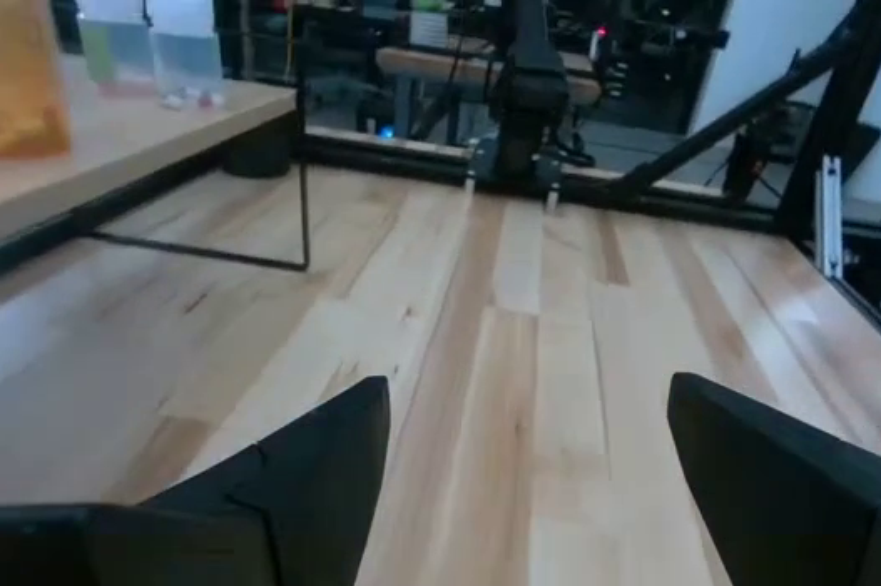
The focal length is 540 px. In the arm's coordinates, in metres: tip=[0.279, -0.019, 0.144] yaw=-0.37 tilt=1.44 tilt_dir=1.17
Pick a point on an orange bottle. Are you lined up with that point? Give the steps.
Orange bottle: pixel (9, 119)
Going straight down, the gripper lands: below the picture
Error right in the picture ≈ -0.195 m
Error up in the picture ≈ 0.130 m
Picture right, in the arm's axes = (cos(yaw), sin(yaw)) = (cos(-0.37), sin(-0.37)) = (0.932, -0.362)
Picture up, in the arm's axes = (-sin(yaw), cos(yaw)) = (0.362, 0.932)
Move = error right × picture right + error up × picture up = -0.195 × (0.932, -0.362) + 0.130 × (0.362, 0.932) = (-0.135, 0.192) m
Target = tip + move = (0.279, -0.019) + (-0.135, 0.192) = (0.144, 0.173) m
Distance to move = √((-0.135)² + 0.192²) = 0.235 m
Lined up (within 0.02 m)? 0.235 ≥ 0.02, so no
